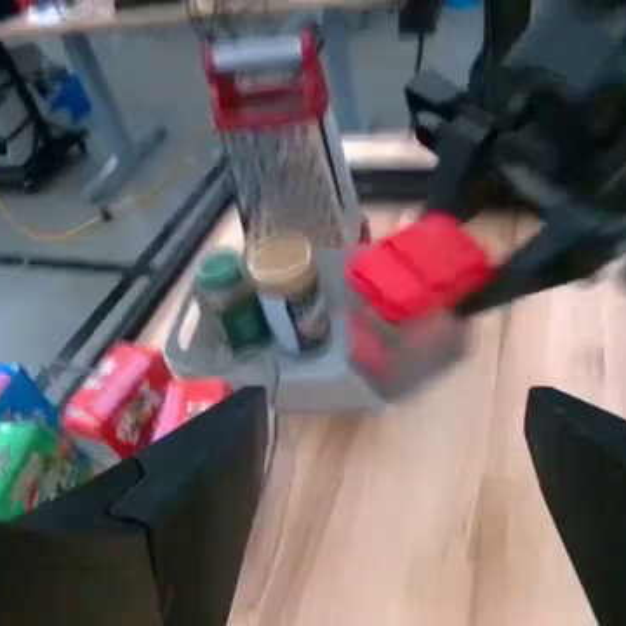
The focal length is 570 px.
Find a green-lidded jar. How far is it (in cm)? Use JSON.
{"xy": [226, 298], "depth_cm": 51.3}
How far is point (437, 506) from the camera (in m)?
0.43
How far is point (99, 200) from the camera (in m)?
2.80
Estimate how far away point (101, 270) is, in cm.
235.4
